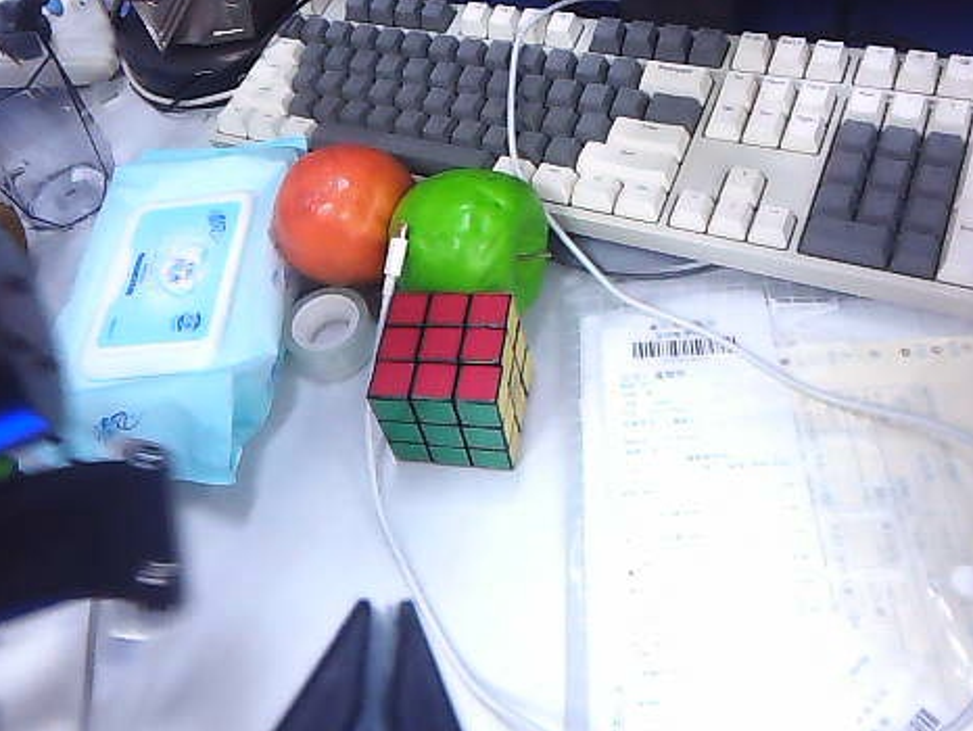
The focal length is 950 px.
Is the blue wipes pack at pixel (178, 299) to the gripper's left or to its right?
I'm going with left.
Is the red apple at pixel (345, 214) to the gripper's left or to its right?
I'm going with left.
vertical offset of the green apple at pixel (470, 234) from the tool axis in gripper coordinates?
Go 14.3cm down.
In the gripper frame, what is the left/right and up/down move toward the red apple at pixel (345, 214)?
Move the gripper 6.2cm to the left and 15.3cm down.
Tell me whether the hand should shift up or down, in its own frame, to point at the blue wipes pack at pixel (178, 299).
Go down.
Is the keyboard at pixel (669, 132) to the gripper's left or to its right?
I'm going with right.
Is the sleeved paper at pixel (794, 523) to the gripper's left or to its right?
I'm going with right.
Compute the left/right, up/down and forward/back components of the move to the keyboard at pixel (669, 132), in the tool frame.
In the tool frame, the offset from the fingertips to the keyboard at pixel (669, 132) is 10.4cm to the right, 12.8cm down and 39.5cm forward.
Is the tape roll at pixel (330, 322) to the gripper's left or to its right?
I'm going with left.
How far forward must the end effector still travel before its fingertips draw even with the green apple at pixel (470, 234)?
Roughly 31.5cm ahead of the tips.
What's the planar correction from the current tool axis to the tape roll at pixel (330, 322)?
To line the gripper up with the tape roll at pixel (330, 322) in its own frame, it should move 7.2cm to the left and 21.4cm down.
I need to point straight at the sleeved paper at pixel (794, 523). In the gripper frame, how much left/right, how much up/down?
Go 13.4cm to the right and 21.3cm down.
